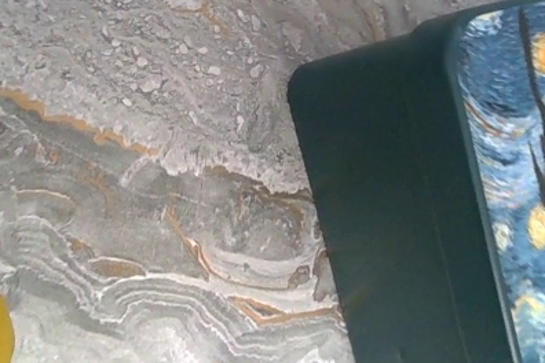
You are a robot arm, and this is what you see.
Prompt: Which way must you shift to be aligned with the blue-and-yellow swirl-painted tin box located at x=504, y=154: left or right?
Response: right

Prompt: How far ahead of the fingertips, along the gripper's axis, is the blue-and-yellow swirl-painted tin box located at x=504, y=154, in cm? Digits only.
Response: 5.2

